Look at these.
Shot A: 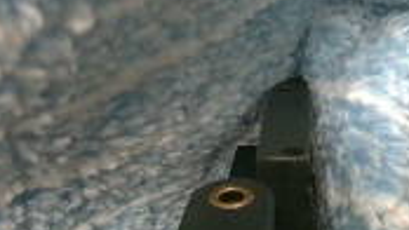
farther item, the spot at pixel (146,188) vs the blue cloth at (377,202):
the spot at pixel (146,188)
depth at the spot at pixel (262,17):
91 millimeters
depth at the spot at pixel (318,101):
93 millimeters
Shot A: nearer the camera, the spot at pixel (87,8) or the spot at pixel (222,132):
the spot at pixel (87,8)
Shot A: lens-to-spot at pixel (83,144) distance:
91 millimeters
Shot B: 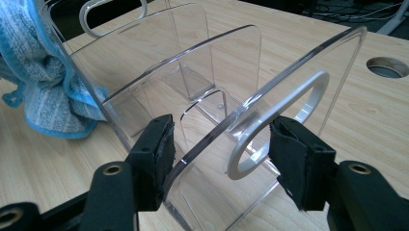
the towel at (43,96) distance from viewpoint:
234 millimeters
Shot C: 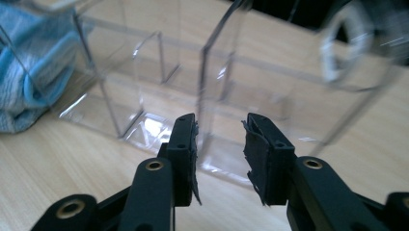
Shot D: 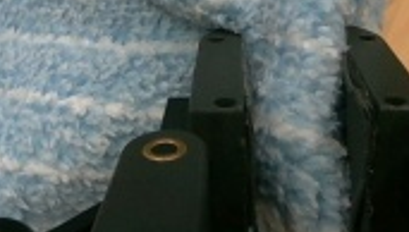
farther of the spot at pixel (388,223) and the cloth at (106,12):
the cloth at (106,12)
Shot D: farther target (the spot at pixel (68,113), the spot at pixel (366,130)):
the spot at pixel (68,113)
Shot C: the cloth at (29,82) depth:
197 millimeters
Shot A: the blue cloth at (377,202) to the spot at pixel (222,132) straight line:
35 millimeters
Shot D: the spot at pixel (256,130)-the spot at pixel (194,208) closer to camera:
the spot at pixel (194,208)
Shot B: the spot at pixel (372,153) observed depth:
216 millimeters
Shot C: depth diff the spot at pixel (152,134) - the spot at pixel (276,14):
-1802 millimeters
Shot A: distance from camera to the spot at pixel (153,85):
90 millimeters
